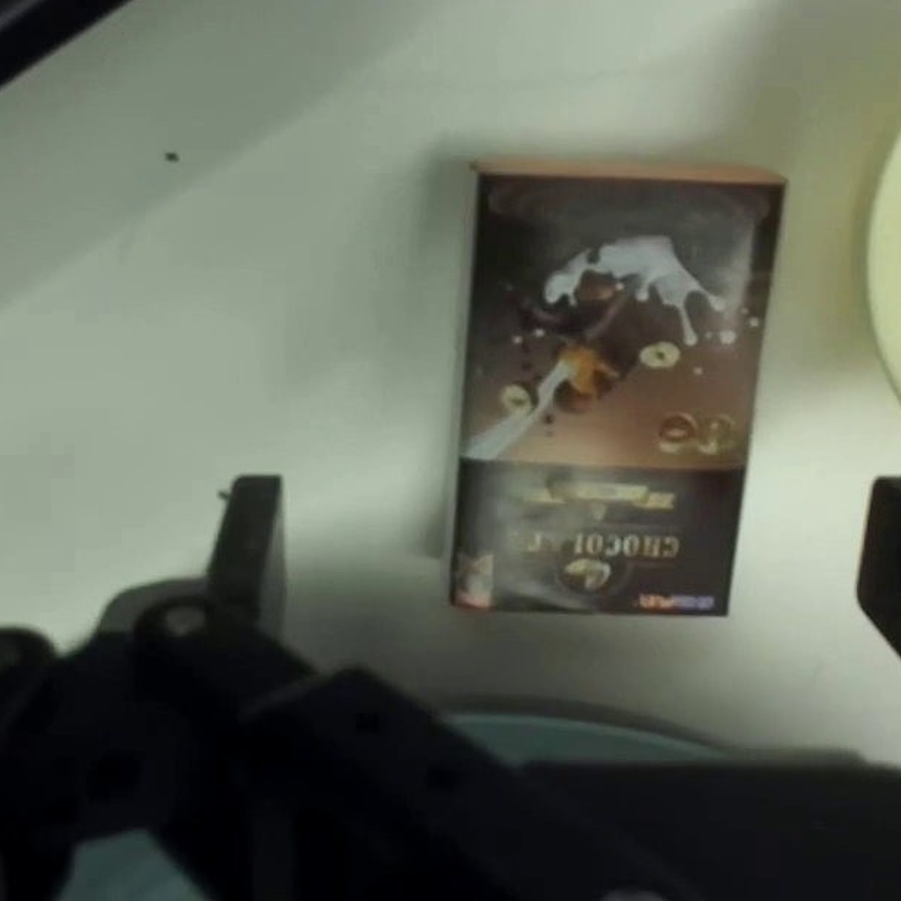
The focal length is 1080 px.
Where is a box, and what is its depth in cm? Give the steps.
Pixel: (621, 245)
Endpoints: (600, 612), (630, 166)
Apparent size = √((630 − 600)² + (612 − 166)²) = 447 px
Physical size ≈ 7.2 cm
Depth = focal length × physical size / apparent size = 1080 × 7.2 / 447 = 17.4 cm
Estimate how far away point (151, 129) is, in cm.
18.2
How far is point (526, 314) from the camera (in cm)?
16.5
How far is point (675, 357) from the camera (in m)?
0.166
